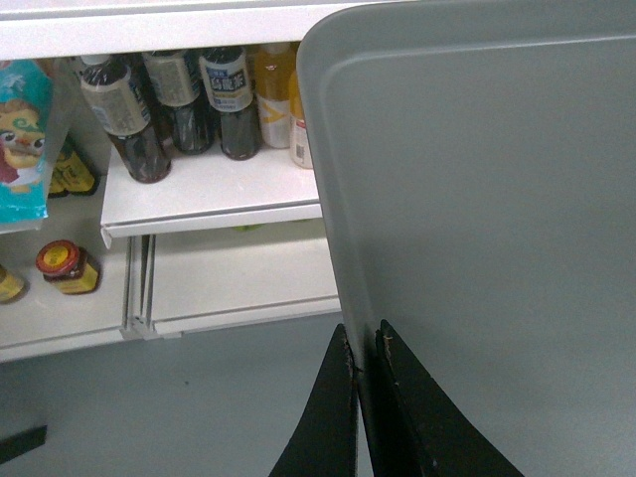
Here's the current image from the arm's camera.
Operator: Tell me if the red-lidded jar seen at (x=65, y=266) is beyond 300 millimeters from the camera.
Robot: yes
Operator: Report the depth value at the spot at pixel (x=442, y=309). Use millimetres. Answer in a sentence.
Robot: It's 108 millimeters away.
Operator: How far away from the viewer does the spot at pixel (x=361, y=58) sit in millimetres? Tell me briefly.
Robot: Maybe 152 millimeters.
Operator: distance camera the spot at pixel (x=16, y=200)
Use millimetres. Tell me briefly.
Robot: Close to 508 millimeters.
